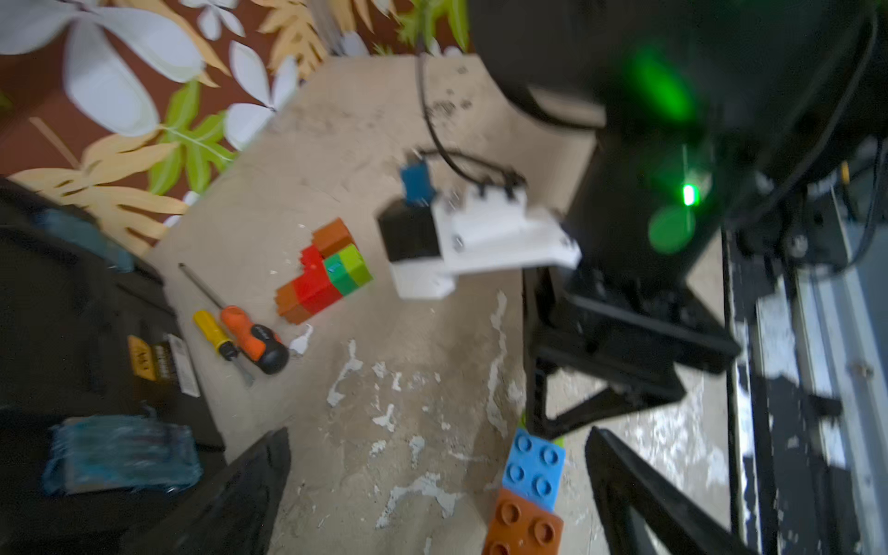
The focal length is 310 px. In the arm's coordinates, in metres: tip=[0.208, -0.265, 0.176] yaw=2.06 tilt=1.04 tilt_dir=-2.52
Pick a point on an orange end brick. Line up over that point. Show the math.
Orange end brick: at (522, 530)
Going straight down, the gripper lands at: (492, 465)
Gap right in the picture ~ 0.020 m
Gap up in the picture ~ -0.029 m
Picture right, in the arm's axes = (cos(yaw), sin(yaw)) = (cos(2.06), sin(2.06)) = (-0.470, 0.883)
Picture up, in the arm's axes = (-sin(yaw), cos(yaw)) = (-0.883, -0.470)
Move = gap right * picture right + gap up * picture up = 0.020 * (-0.470, 0.883) + (-0.029) * (-0.883, -0.470) = (0.016, 0.031) m
New position = tip + move = (0.208, -0.265) + (0.016, 0.031) = (0.224, -0.234) m
Length of the move = sqrt(0.016**2 + 0.031**2) = 0.035 m
Lined up to begin with (within 0.02 m)? 0.035 >= 0.02, so no
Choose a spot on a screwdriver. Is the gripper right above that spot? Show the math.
Screwdriver: at (205, 320)
Going straight down, the gripper lands at: (492, 465)
Gap right in the picture ~ -0.310 m
Gap up in the picture ~ 0.138 m
Picture right, in the arm's axes = (cos(yaw), sin(yaw)) = (cos(2.06), sin(2.06)) = (-0.470, 0.883)
Picture up, in the arm's axes = (-sin(yaw), cos(yaw)) = (-0.883, -0.470)
Move = gap right * picture right + gap up * picture up = -0.310 * (-0.470, 0.883) + 0.138 * (-0.883, -0.470) = (0.024, -0.339) m
New position = tip + move = (0.208, -0.265) + (0.024, -0.339) = (0.232, -0.604) m
Length of the move = sqrt(0.024**2 + (-0.339)**2) = 0.340 m
Lined up (within 0.02 m)? 0.340 >= 0.02, so no
